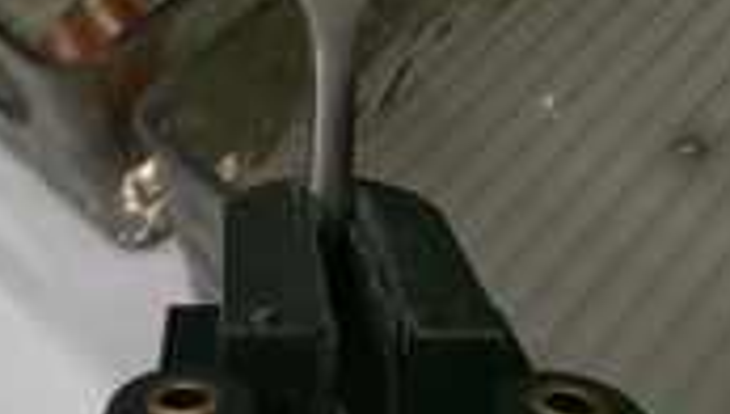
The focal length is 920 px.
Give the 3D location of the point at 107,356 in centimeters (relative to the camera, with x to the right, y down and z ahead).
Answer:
(-6.8, 3.9, 23.5)

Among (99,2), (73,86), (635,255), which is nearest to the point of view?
(73,86)

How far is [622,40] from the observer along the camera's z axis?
11.73 inches

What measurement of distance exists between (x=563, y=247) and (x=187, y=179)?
0.12 metres

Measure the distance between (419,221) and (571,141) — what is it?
0.623 ft

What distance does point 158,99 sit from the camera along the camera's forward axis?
0.19m

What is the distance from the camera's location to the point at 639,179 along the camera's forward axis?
26.7 cm

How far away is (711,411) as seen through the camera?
0.23m

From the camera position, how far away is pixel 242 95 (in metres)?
0.22

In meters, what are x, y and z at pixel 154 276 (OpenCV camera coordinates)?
(-0.058, 0.019, 0.248)

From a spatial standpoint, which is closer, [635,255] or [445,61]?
[635,255]

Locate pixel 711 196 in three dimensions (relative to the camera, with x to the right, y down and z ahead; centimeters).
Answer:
(9.2, -0.3, 26.5)

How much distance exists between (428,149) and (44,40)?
0.12 meters

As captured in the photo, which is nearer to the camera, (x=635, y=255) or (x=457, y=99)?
(x=635, y=255)

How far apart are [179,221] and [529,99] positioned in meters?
0.12

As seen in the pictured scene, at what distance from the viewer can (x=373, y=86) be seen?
0.27 metres

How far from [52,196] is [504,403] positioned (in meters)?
0.22

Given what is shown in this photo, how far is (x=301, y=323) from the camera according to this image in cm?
7.6

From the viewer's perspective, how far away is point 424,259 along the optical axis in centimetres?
8.7

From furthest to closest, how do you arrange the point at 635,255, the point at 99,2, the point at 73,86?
the point at 99,2 > the point at 635,255 > the point at 73,86

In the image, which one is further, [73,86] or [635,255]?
[635,255]

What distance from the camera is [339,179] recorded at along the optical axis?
0.328 ft

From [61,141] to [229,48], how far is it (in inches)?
2.09
